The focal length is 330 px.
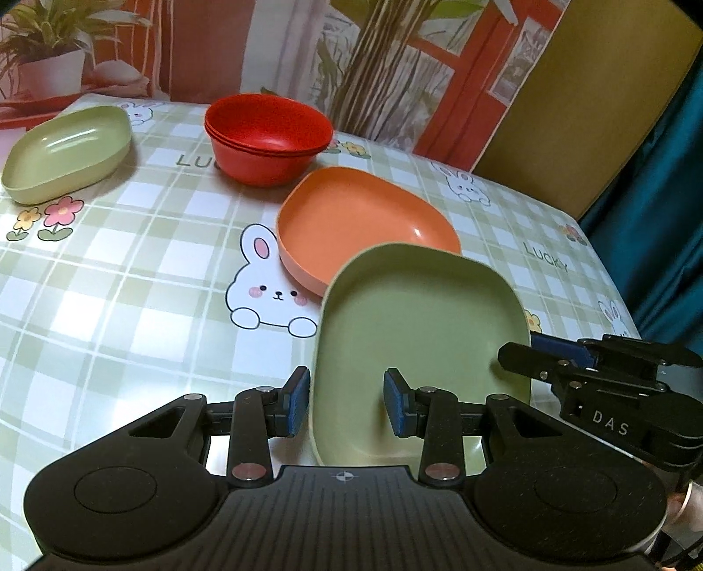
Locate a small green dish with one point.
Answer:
[66,154]

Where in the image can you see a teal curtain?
(659, 220)

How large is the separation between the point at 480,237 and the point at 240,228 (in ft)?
0.821

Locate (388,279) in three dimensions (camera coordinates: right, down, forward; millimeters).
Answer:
(25, -10, 197)

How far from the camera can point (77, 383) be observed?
5.32 inches

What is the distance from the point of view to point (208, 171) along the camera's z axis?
0.268m

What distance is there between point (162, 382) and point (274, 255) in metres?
0.118

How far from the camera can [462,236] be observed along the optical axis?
33.0cm

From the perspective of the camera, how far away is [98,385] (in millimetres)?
140

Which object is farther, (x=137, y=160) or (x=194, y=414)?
(x=137, y=160)

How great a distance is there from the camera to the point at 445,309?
0.672 ft

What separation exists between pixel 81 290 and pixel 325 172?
0.208m

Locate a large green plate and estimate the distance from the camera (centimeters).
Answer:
(422, 334), 19.7 centimeters

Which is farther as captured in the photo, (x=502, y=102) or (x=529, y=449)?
(x=502, y=102)

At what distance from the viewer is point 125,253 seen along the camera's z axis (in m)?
0.193

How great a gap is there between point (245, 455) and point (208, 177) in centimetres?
26.3

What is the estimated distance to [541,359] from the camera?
0.157 m

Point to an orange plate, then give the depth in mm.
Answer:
(365, 224), 275 mm

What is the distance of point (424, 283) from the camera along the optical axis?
204 mm

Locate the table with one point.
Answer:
(132,281)

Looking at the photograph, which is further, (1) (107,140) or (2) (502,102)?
(2) (502,102)

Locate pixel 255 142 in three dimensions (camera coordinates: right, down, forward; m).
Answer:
(-0.089, -0.151, 0.291)
